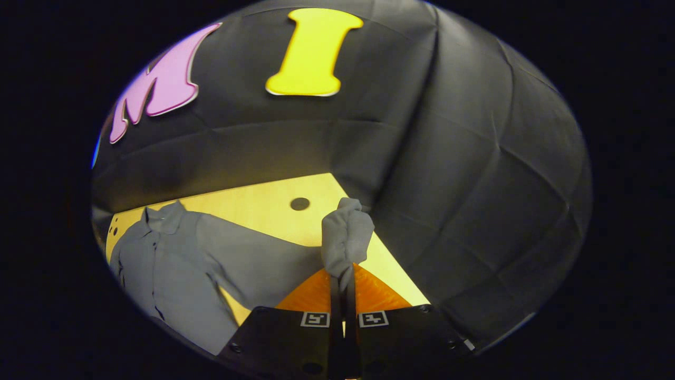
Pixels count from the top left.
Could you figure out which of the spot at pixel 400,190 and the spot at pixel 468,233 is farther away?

The spot at pixel 400,190

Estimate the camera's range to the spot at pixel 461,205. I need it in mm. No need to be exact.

427 millimetres

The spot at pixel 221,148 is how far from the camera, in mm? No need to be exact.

395 millimetres

